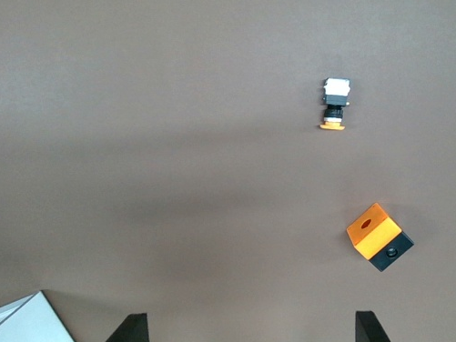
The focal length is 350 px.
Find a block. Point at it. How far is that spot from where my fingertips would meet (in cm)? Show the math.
Where the fingertips would meet: at (252, 318), depth ≈ 16.4 cm
Block: at (377, 236), depth ≈ 54.4 cm
Ahead = object depth − fingertip depth = 54.4 − 16.4 = 38.0 cm
Right of the fingertips ≈ 16.8 cm
Down from the fingertips ≈ 1.2 cm
Distance = √(ahead² + right² + down²) = √(38.0² + 16.8² + 1.2²) = 41.6 cm
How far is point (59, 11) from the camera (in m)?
0.527
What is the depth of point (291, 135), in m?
0.577
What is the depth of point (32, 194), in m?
0.609
